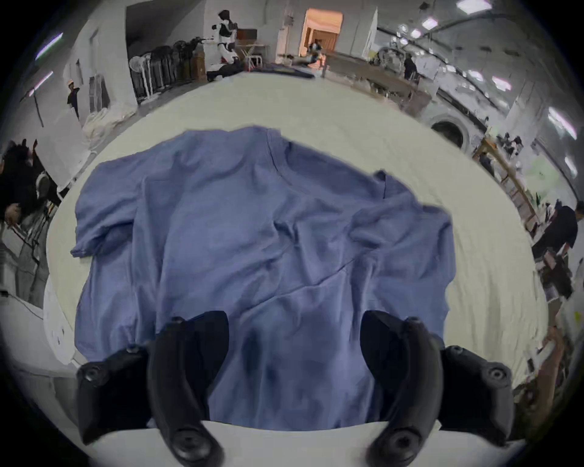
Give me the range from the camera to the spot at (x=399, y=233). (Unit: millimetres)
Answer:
194
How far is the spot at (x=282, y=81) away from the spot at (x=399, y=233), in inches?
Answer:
24.8
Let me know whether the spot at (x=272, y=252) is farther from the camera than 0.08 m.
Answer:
Yes
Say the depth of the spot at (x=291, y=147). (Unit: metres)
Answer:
0.209
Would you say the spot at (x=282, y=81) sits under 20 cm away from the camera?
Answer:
No
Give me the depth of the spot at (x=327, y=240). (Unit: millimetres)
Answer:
175
